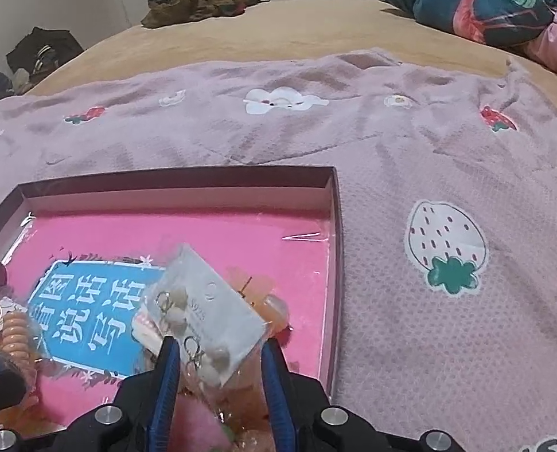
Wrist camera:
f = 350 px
please estimate depth for the surface at (279,172)
Answer in centimeters. Format: JSON -> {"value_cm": 25.0}
Say the depth of the surface at (288,169). Answer in centimeters. Format: JSON -> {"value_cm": 24.8}
Measure how far the surface at (279,172) and the surface at (288,169) are from each other. Answer in centimeters. Format: JSON -> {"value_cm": 0.8}
In terms of distance from the camera, by what margin does the surface at (20,82) exceed the surface at (367,270) (centimeters)? Format: JSON -> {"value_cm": 118.0}
Range to the surface at (400,290) (centimeters)? Format: JSON -> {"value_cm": 19.9}
